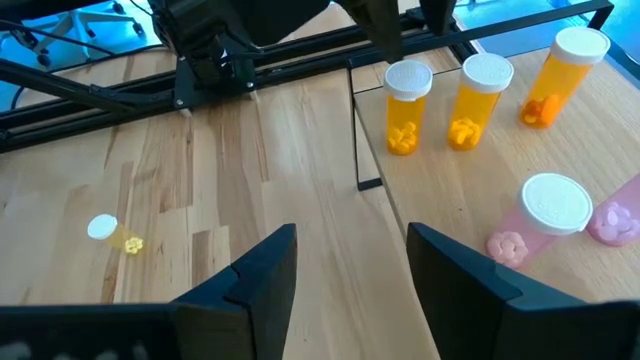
Input: need the TCP aimed at the yellow bottle located at (581, 45), camera frame up or down?
Output: Up.
Input: From the wrist camera view, how far is the ribbed white cap located at (556, 205) from the fingertips in millimetres?
Output: Roughly 87 millimeters.
Input: Along the gripper's pointing direction, how far is the fingertip plane from the yellow bottle located at (581, 45) in millimetres?
Output: Roughly 101 millimeters.
Input: If you want to line up with the yellow bottle located at (581, 45), is it a left or a right move?
Output: Right.
